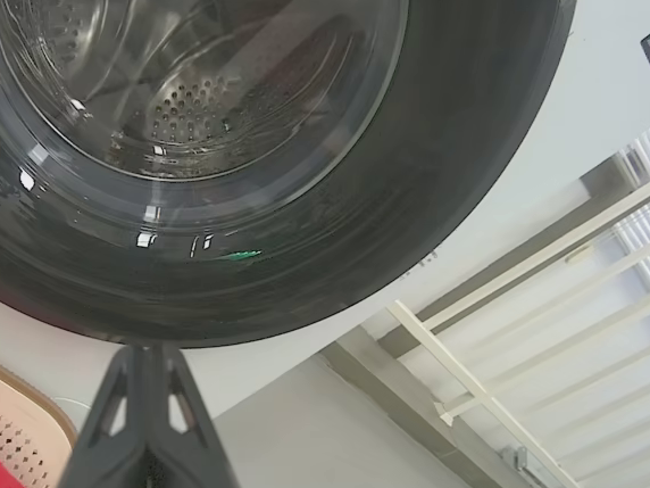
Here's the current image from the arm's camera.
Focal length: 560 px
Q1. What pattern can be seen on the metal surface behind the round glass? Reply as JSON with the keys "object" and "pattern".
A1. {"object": "metal drum", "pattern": "small round holes"}

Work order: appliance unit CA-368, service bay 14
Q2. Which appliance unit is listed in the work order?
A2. Unit CA-368

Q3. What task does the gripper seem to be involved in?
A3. It seems to be doing laundry at a washing machine.

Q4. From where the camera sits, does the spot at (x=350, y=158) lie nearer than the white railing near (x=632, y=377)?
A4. Yes.

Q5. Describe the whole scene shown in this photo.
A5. A dark gripper reaches up from the bottom edge toward the round, glossy door of a white front-loading washing machine. A metal drum shows through the glass. White rails are on the right, and part of a pinkish perforated container with something red is at the lower left.

